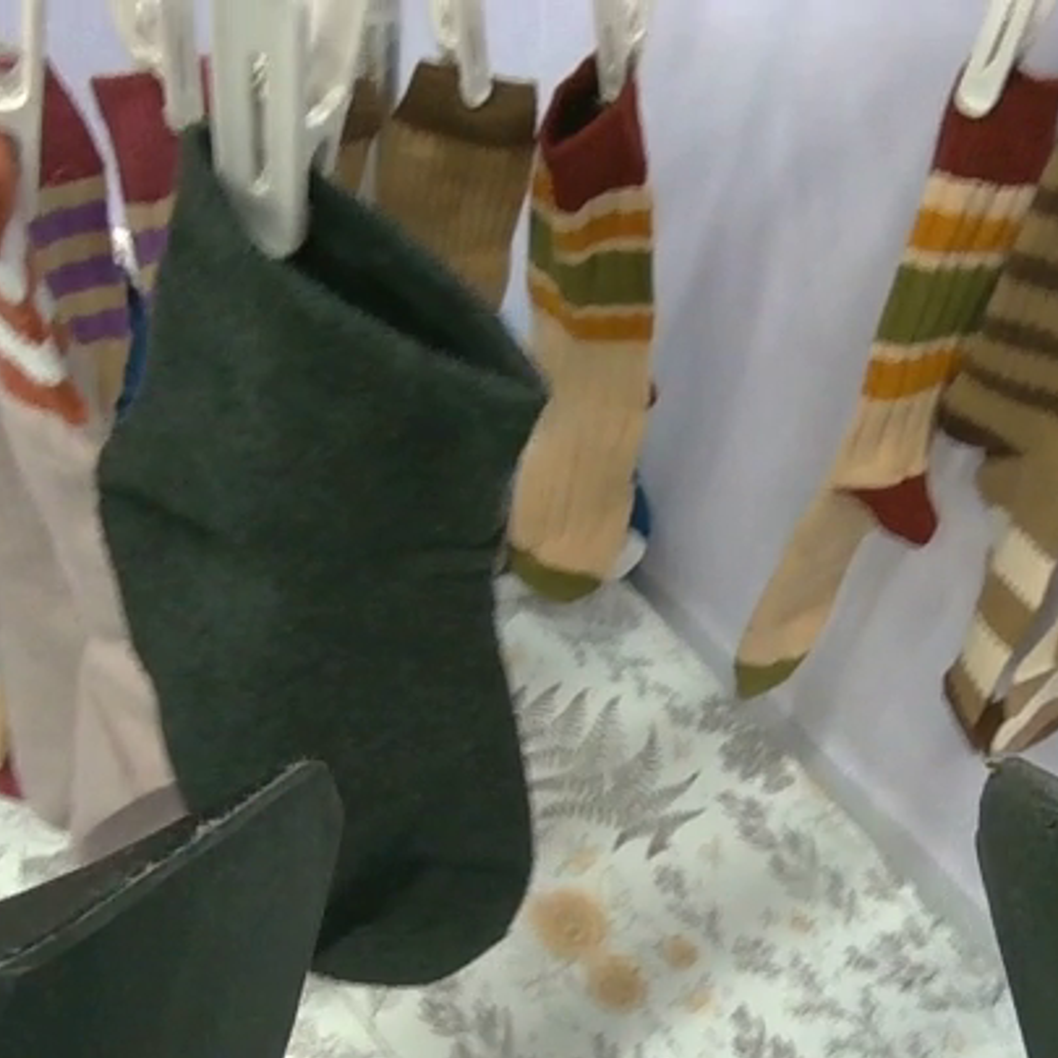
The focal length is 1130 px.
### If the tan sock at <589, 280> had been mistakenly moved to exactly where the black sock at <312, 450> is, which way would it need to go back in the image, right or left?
Right

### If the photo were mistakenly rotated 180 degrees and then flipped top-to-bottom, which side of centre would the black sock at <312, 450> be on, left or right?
Right

